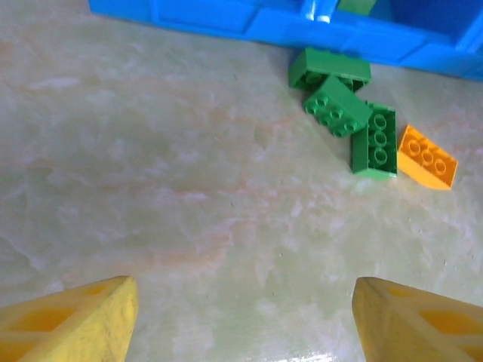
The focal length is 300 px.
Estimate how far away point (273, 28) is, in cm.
22.2
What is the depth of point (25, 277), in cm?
17.6
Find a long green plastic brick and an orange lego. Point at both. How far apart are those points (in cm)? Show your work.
Long green plastic brick: at (374, 158), depth ≈ 25.0 cm
Orange lego: at (423, 161), depth ≈ 26.6 cm
Difference in the image plane ≈ 5.2 cm
Depth difference = 26.6 - 25.0 = 1.6 cm
Distance = sqrt(difference in the image plane^2 + depth difference^2) = sqrt(5.2^2 + 1.6^2) = 5.4 cm
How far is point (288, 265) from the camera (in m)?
0.228
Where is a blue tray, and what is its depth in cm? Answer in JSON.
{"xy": [432, 35], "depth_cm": 25.2}
